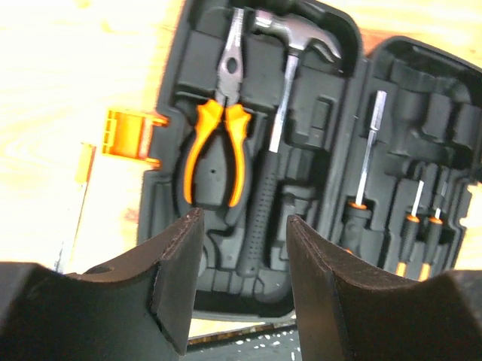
the orange-handled pliers seen at column 224, row 103 L-R distance from jaws	1.7 cm to the left
the orange latch seen at column 128, row 131 L-R distance from jaws	8.9 cm to the left
the orange latch seen at column 128, row 131 forward distance from tips along the gripper's pointing direction	8.7 cm
